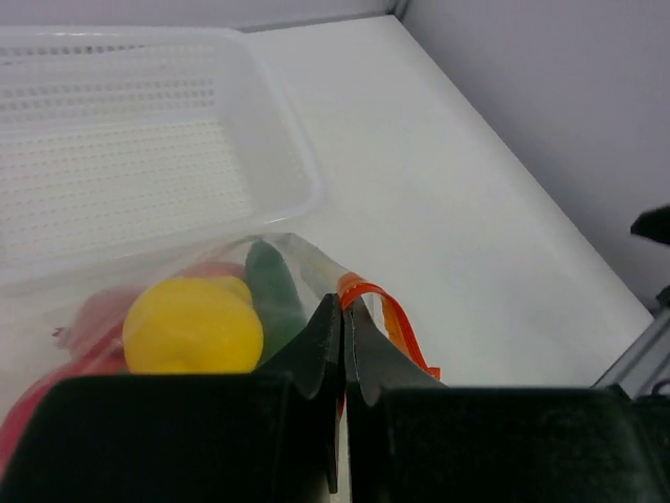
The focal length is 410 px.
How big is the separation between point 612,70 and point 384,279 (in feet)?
1.47

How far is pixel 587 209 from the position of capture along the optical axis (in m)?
0.68

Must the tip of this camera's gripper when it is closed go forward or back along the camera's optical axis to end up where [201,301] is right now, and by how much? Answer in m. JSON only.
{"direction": "forward", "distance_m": 0.111}

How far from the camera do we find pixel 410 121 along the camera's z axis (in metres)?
0.66

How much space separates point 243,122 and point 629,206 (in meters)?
0.59

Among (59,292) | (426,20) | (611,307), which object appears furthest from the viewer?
(426,20)

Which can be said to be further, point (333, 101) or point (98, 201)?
point (333, 101)

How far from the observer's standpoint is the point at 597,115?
61.3cm

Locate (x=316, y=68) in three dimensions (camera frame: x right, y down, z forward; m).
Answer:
(-0.038, -0.292, 0.649)

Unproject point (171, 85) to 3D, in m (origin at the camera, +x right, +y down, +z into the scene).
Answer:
(-0.203, -0.200, 0.488)

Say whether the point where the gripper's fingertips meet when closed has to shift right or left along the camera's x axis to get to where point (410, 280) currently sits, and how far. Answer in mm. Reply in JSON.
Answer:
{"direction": "right", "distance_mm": 88}

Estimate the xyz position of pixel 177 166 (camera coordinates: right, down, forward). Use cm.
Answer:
(-19.5, -10.3, 48.7)

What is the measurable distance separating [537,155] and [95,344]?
0.71 meters

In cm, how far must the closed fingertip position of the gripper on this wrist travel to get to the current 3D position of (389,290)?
35.7

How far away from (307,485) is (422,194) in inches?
21.87

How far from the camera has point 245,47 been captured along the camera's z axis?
47.5 centimetres

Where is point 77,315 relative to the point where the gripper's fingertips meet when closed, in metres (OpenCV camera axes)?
(-0.249, 0.041, 0.234)

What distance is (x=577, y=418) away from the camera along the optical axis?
0.03 meters

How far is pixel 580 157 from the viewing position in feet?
2.15

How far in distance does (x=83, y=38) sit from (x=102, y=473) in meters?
0.51

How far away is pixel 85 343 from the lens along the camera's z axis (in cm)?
37.3

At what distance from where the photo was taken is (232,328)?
247 millimetres

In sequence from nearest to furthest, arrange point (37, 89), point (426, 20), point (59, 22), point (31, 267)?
point (31, 267)
point (37, 89)
point (59, 22)
point (426, 20)

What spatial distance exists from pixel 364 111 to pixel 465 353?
38.7cm

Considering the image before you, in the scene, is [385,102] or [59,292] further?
[385,102]

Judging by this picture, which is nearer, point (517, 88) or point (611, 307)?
point (611, 307)

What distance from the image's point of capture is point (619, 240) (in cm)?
65.4
